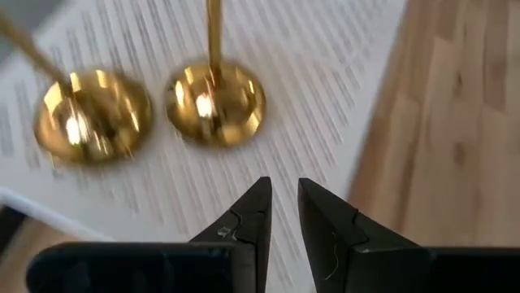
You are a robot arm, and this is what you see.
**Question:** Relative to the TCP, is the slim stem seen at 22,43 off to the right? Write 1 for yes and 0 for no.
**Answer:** 0

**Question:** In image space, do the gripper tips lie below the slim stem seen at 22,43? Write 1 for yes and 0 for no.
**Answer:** 1.

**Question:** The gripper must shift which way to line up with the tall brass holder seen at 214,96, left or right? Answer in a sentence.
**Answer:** Aligning the TCP with the tall brass holder seen at 214,96 requires a shift to the left.

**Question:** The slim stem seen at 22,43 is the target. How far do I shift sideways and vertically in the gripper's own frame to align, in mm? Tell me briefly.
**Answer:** Shift 100 millimeters to the left and 59 millimeters up.

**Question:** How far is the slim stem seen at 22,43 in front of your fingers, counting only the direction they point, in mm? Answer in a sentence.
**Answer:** Only counting the approach direction, the slim stem seen at 22,43 is forward of the fingertip plane by 9 millimeters.

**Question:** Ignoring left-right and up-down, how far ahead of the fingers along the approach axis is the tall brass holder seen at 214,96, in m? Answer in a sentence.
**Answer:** Moving straight along its axis, the tool tip reaches the level of the tall brass holder seen at 214,96 after 0.070 meters.

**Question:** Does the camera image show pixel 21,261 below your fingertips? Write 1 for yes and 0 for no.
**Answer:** 1.

